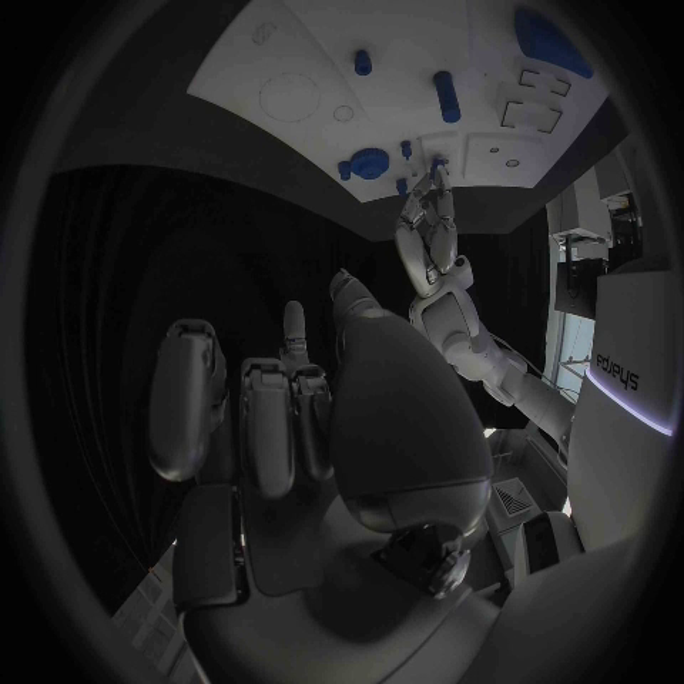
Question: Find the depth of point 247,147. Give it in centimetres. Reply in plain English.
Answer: The depth of point 247,147 is 19.1 cm.

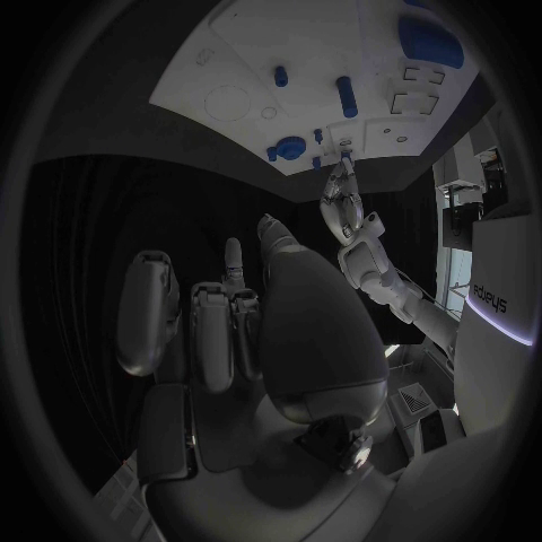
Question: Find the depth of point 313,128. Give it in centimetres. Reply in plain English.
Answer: The depth of point 313,128 is 21.6 cm.

